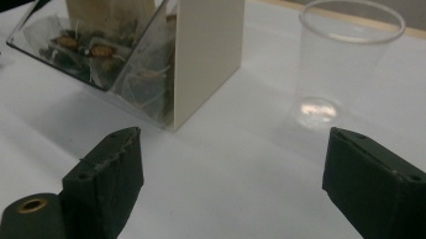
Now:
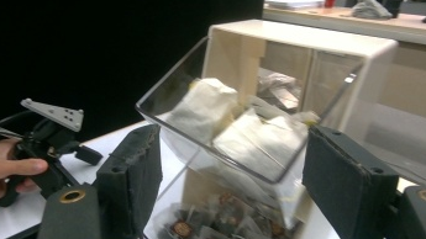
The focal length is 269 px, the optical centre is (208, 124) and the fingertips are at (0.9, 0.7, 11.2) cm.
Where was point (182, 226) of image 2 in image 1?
[67, 39]
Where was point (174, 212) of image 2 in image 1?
[60, 31]
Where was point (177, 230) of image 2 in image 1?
[60, 42]
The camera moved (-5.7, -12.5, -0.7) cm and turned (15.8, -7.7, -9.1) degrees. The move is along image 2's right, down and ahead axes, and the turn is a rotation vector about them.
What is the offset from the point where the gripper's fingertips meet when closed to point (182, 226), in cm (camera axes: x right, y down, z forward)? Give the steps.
In image 1: (67, 39)
Lens distortion: small
With the camera's turn undone = (67, 39) rotated by (-15.8, 7.7, 9.1) degrees = (124, 102)
Parallax in y = 102 - 226 = -124 px
Pixels from centre = 102 - 124 = -22 px
Depth = (focal length * move down - pixels from centre * move ahead) / parallax = (269 * (-12.5) - (-22) * (-0.7)) / (-124) = (-3362.5 - 15.4) / (-124) = -3377.9 / (-124) = 27.2 cm
Right of the camera = (x - centre x) * depth / focal length = (182 - 208) * 27.2 / 269 = -2.6 cm
Down from the camera = (y - centre y) * depth / focal length = (226 - 124) * 27.2 / 269 = 10.3 cm
From the fingertips = (right, down, depth) - fingertips = (-2.6, 10.3, 27.2) - (0.9, 0.7, 11.2) = (-3.5, 9.6, 16.0) cm
Would the fingertips close on that exact spot? no
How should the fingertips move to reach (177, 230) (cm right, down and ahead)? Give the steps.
In image 1: (60, 42)
Lens distortion: small
With the camera's turn undone = (60, 42) rotated by (-15.8, 7.7, 9.1) degrees = (118, 104)
Parallax in y = 104 - 230 = -126 px
Pixels from centre = 104 - 124 = -20 px
Depth = (focal length * move down - pixels from centre * move ahead) / parallax = (269 * (-12.5) - (-20) * (-0.7)) / (-126) = (-3362.5 - 14) / (-126) = -3376.5 / (-126) = 26.8 cm
Right of the camera: about -3.1 cm
Down from the camera: about 10.7 cm
From the fingertips = (right, down, depth) - fingertips = (-3.1, 10.7, 26.8) - (0.9, 0.7, 11.2) = (-4.0, 10.0, 15.6) cm
Would the fingertips close on that exact spot? no
